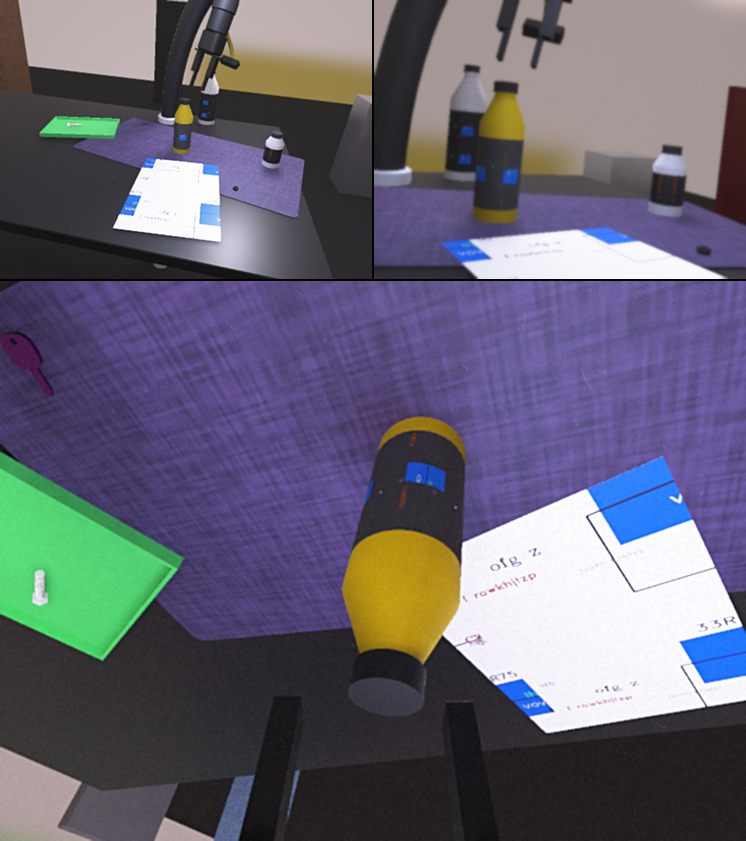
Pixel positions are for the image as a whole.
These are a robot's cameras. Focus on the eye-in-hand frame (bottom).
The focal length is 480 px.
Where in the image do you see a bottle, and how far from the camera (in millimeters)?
(406, 563), 201 millimeters

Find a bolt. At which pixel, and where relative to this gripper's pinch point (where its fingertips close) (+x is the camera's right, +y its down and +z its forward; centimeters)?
(40, 589), offset (-32.2, -1.4, 32.6)

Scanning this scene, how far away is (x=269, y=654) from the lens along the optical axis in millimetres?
512

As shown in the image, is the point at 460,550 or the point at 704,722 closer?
the point at 460,550

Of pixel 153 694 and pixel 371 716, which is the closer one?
pixel 371 716

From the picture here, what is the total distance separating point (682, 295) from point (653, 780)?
9.105 feet

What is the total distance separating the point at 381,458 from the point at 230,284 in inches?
4.62

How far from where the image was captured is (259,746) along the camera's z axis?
707 millimetres

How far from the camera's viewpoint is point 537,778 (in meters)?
2.570

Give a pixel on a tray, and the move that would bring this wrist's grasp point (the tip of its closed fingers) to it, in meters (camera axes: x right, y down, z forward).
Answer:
[74,562], offset (-0.274, -0.040, 0.302)

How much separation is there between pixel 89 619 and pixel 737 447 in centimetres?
57.3

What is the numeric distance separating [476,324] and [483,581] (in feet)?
0.635

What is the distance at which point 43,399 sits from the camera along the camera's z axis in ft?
1.032

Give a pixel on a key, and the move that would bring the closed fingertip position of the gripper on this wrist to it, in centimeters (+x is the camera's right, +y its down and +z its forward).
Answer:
[26, 357], offset (-21.2, -16.6, 15.7)

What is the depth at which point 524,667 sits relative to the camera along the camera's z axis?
450 mm

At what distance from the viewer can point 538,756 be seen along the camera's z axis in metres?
2.375

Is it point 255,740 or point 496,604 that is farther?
point 255,740

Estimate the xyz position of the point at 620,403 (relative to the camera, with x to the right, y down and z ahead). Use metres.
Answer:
(0.134, -0.086, 0.258)

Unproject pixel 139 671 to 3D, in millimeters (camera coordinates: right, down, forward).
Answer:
(-290, 137, 589)

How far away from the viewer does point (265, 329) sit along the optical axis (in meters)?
0.259

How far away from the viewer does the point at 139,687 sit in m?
0.624
